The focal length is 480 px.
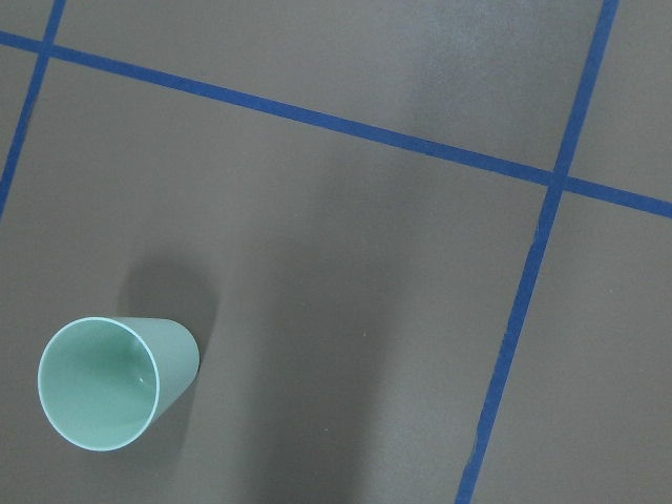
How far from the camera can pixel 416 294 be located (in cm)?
34.5

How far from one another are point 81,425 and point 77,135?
8.63 inches

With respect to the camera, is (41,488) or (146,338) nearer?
(146,338)

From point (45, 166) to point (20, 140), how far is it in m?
0.03

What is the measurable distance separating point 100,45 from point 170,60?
0.06 meters

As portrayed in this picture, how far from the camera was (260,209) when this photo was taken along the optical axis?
0.36 meters

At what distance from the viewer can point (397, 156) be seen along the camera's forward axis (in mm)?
349

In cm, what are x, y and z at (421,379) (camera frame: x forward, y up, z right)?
(34.3, -9.2, 6.0)

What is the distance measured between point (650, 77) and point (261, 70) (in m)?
0.27

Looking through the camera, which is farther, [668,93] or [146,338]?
[668,93]

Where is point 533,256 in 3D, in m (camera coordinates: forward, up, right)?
(0.336, -0.005, 0.137)

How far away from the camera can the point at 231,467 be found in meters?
0.36

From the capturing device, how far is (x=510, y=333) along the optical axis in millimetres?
337

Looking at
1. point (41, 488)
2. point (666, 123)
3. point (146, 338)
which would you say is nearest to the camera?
point (146, 338)

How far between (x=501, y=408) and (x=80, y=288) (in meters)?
0.33

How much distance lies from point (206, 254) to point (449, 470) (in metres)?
0.23

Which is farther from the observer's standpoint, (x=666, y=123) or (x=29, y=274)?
(x=29, y=274)

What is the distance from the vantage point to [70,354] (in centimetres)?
31.0

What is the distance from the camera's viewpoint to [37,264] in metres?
0.38

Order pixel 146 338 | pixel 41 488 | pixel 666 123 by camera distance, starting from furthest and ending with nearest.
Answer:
pixel 41 488 → pixel 666 123 → pixel 146 338

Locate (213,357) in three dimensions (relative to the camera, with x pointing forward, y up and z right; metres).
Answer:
(0.361, -0.080, -0.091)

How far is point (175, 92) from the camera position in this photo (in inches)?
14.59

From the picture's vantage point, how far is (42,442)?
0.38m
